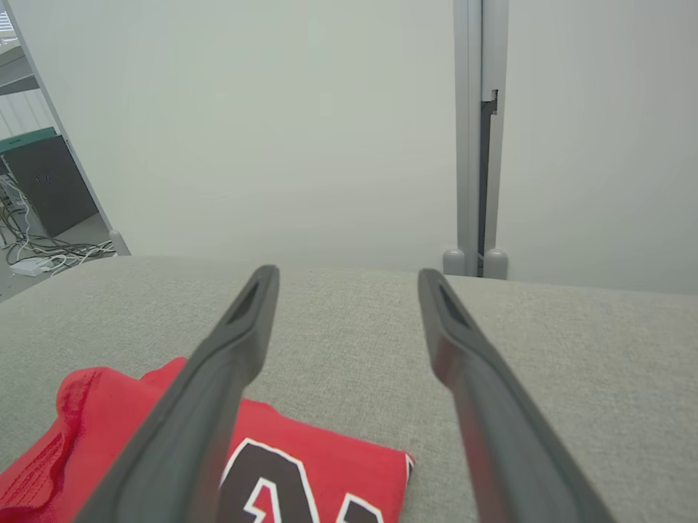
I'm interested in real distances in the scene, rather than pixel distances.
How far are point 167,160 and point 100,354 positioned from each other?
625 mm

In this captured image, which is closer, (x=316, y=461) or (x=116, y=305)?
(x=316, y=461)

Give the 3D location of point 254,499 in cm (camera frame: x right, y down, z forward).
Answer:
(-4.1, 10.3, 15.3)

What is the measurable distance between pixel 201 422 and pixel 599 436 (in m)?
0.219

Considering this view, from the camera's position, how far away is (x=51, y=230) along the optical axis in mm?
1820

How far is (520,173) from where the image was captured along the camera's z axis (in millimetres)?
543

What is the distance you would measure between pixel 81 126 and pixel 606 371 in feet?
3.747

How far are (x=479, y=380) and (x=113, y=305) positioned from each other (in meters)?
0.447

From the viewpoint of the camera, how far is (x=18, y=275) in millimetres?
1537

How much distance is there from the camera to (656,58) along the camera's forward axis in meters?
0.411

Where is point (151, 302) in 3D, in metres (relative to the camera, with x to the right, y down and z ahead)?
(-0.220, 0.045, 0.398)

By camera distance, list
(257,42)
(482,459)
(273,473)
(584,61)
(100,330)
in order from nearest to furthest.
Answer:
(482,459) < (273,473) < (100,330) < (584,61) < (257,42)

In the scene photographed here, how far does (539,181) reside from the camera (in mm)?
539

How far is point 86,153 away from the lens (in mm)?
930

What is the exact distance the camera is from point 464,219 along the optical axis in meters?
0.614

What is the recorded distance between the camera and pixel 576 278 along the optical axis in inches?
23.21

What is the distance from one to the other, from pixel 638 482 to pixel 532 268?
49.2 cm

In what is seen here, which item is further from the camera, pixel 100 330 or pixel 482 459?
pixel 100 330

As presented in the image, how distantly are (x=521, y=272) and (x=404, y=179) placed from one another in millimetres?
265

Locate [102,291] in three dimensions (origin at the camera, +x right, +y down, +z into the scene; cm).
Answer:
(-30.9, 3.8, 44.7)

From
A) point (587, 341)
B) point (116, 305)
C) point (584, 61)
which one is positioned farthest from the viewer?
point (584, 61)

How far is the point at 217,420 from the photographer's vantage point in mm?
65

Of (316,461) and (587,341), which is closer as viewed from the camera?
(316,461)
